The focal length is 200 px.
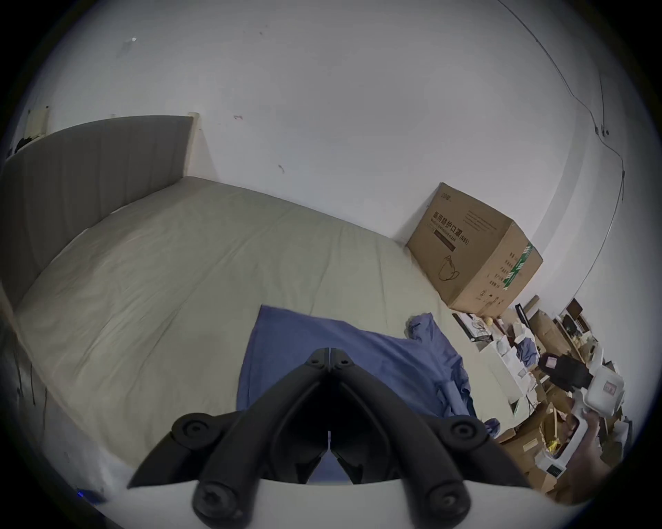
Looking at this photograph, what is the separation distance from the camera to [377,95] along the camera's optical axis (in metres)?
0.76

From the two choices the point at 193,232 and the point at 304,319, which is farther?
the point at 193,232

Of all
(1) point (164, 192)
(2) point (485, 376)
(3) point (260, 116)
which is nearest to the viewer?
(2) point (485, 376)

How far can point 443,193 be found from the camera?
1030 millimetres

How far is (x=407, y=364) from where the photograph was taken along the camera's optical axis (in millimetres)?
420

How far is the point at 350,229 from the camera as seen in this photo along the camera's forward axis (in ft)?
3.51

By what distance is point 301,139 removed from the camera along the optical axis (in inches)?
35.11

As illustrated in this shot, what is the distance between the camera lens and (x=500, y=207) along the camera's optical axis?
3.774ft

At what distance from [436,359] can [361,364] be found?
26.2 cm

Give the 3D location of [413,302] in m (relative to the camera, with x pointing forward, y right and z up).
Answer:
(0.695, 0.312, -0.143)

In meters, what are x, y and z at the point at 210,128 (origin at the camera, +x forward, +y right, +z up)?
(0.777, -0.671, 0.764)

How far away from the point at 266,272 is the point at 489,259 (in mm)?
858

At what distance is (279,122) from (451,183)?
1110mm

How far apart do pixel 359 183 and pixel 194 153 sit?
39.61 inches

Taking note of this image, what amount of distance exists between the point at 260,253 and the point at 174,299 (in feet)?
0.98

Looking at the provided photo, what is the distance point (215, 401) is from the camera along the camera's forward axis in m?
0.22

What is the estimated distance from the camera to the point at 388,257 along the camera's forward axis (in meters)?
0.96

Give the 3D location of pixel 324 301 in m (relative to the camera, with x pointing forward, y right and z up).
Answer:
(0.515, -0.018, -0.097)

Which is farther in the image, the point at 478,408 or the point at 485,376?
the point at 485,376

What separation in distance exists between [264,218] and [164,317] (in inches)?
22.69

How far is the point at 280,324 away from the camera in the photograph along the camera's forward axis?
0.40m

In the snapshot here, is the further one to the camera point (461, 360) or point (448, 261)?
point (448, 261)

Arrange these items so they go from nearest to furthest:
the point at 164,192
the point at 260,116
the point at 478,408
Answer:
the point at 478,408 < the point at 164,192 < the point at 260,116
